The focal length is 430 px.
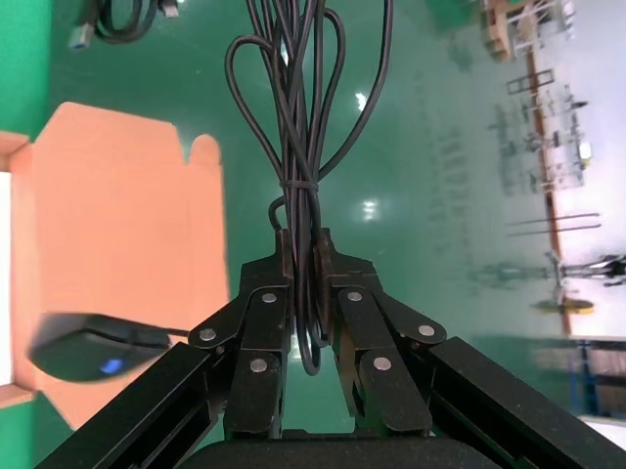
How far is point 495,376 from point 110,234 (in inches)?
16.06

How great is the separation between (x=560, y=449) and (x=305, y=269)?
0.288 feet

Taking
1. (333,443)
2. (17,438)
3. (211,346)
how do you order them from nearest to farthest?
(333,443) < (211,346) < (17,438)

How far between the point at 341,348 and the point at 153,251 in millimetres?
382

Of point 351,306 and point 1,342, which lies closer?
point 351,306

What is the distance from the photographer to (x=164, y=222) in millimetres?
459

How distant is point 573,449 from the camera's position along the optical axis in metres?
0.073

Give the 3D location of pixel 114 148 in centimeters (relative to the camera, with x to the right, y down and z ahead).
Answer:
(-20.7, -9.1, 43.0)

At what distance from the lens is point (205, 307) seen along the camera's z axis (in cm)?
48.1

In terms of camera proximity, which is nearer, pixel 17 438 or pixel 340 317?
pixel 340 317

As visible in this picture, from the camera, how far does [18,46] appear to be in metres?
0.423

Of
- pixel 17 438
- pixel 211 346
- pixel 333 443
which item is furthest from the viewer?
pixel 17 438

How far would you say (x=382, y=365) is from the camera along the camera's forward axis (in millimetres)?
89

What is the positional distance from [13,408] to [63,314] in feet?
0.312

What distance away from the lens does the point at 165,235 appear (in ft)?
1.505

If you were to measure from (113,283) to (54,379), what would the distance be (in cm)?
10.3

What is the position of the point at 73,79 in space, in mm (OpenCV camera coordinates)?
(-280, -182, 477)

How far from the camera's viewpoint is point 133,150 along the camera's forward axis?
1.450 ft

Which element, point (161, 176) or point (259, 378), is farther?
point (161, 176)

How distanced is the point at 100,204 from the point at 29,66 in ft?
0.572

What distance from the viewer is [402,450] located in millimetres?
66

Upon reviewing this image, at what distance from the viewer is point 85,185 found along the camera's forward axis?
1.331 feet

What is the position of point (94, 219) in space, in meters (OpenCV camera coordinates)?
(-0.218, -0.015, 0.407)
